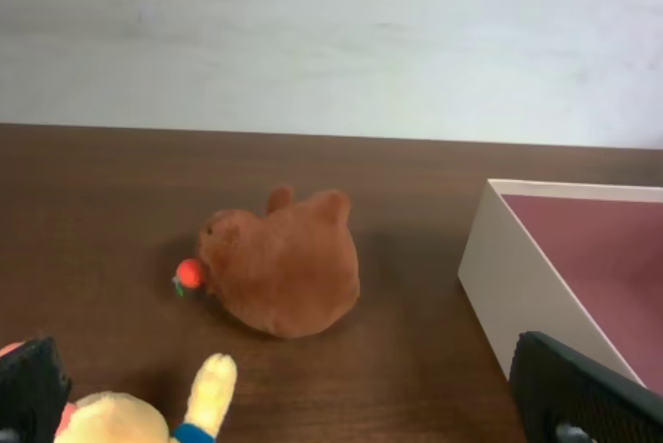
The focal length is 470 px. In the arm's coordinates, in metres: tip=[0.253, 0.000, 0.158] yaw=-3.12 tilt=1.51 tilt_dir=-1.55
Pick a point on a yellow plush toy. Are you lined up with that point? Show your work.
Yellow plush toy: pixel (112, 424)
Where the gripper would land if it went straight down: below the image
Offset right in the image ≈ -0.068 m
Offset up in the image ≈ 0.056 m
Image right, in the arm's axes = (cos(yaw), sin(yaw)) = (cos(-3.12), sin(-3.12)) = (-1.000, -0.022)
Image up, in the arm's axes = (-sin(yaw), cos(yaw)) = (0.022, -1.000)
Move = offset right × image right + offset up × image up = -0.068 × (-1.000, -0.022) + 0.056 × (0.022, -1.000) = (0.069, -0.055) m
New position = tip + move = (0.253, 0.000) + (0.069, -0.055) = (0.322, -0.055) m
Distance to move = √(0.069² + (-0.055)²) = 0.088 m
Lined up (within 0.02 m)? 0.088 ≥ 0.02, so no
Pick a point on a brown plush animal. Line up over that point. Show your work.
Brown plush animal: pixel (277, 257)
Where the gripper would land if it went straight down: below the image
Offset right in the image ≈ -0.002 m
Offset up in the image ≈ 0.172 m
Image right, in the arm's axes = (cos(yaw), sin(yaw)) = (cos(-3.12), sin(-3.12)) = (-1.000, -0.022)
Image up, in the arm's axes = (-sin(yaw), cos(yaw)) = (0.022, -1.000)
Move = offset right × image right + offset up × image up = -0.002 × (-1.000, -0.022) + 0.172 × (0.022, -1.000) = (0.006, -0.172) m
New position = tip + move = (0.253, 0.000) + (0.006, -0.172) = (0.259, -0.172) m
Distance to move = √(0.006² + (-0.172)²) = 0.172 m
Lined up before moving (within 0.02 m)? 0.172 ≥ 0.02, so no
